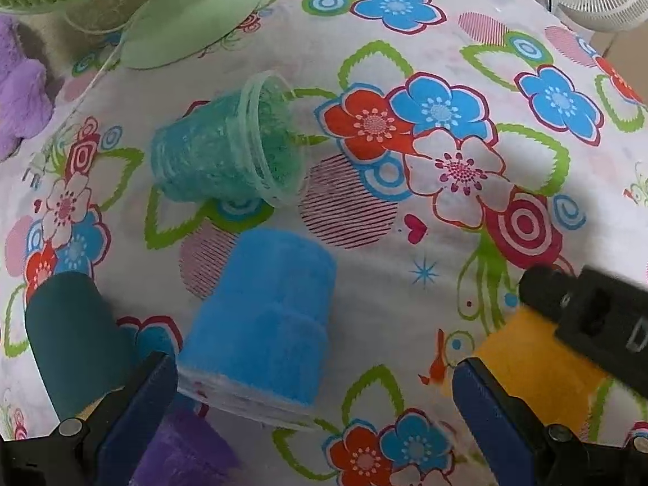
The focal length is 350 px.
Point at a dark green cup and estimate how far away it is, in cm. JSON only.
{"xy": [76, 344], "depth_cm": 15.8}
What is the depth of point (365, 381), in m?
0.177
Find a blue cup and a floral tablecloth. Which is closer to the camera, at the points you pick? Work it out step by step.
Blue cup: pixel (264, 315), depth ~ 13.7 cm
Floral tablecloth: pixel (421, 6), depth ~ 25.7 cm
Comparison: 13.7 < 25.7
Answer: blue cup
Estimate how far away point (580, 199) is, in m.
0.182
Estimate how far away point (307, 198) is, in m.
0.213
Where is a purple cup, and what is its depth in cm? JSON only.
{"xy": [175, 484], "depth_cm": 12.6}
